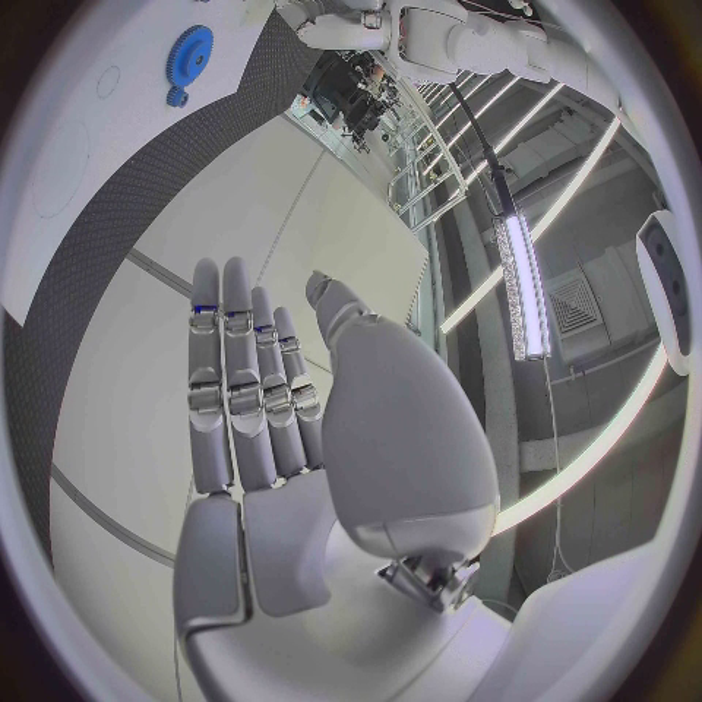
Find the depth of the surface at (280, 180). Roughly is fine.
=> It's 81 centimeters away.
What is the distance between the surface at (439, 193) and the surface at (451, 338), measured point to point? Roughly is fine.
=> Looks like 164 centimeters.
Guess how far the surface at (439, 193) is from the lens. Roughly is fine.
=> Maybe 220 centimeters.
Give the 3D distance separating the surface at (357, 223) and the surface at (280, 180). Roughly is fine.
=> It comes to 45 centimeters.
